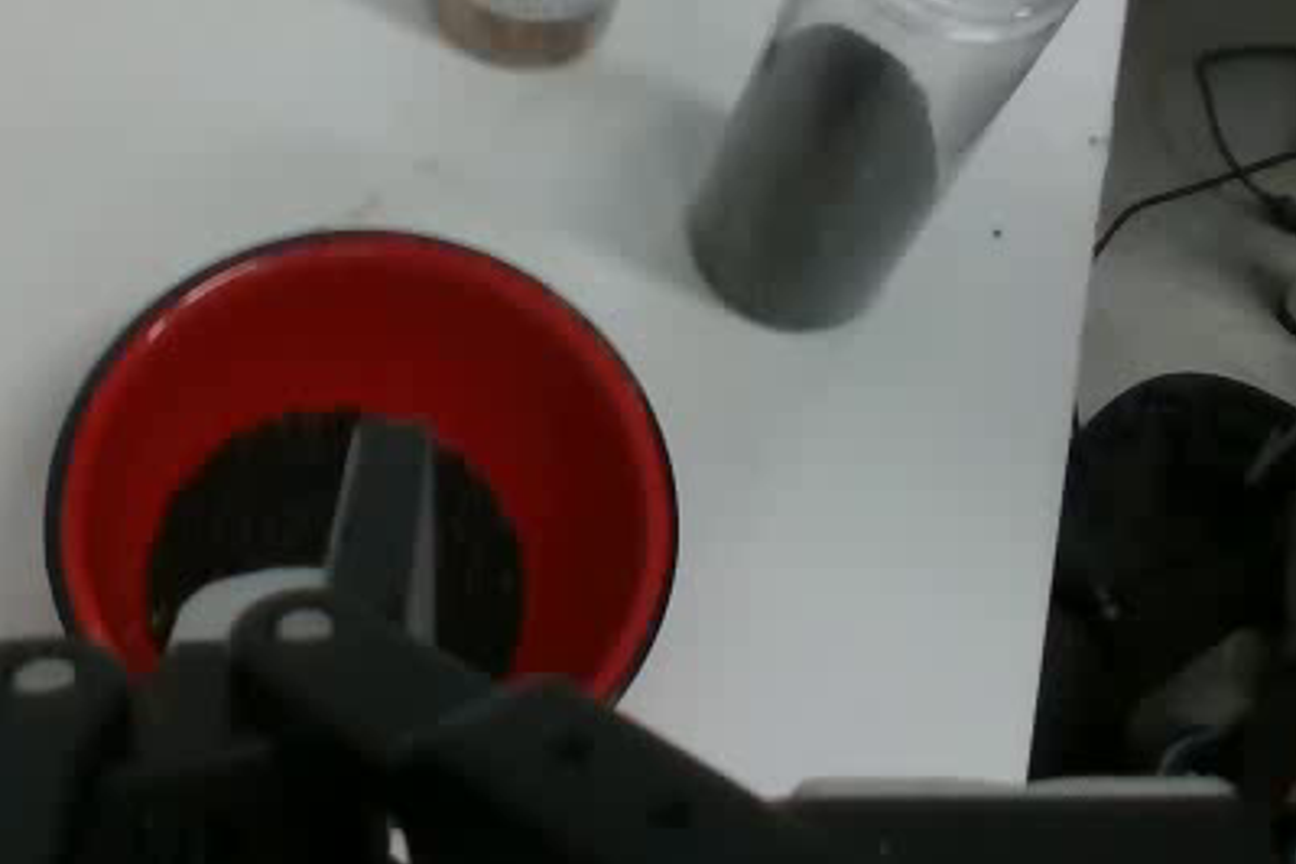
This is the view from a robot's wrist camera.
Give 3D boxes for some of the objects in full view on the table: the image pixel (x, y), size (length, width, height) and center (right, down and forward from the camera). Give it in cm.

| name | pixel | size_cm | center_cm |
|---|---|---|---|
| red bowl | [459, 342] | [15.1, 11.3, 5.9] | [-7.4, 1.3, 52.0] |

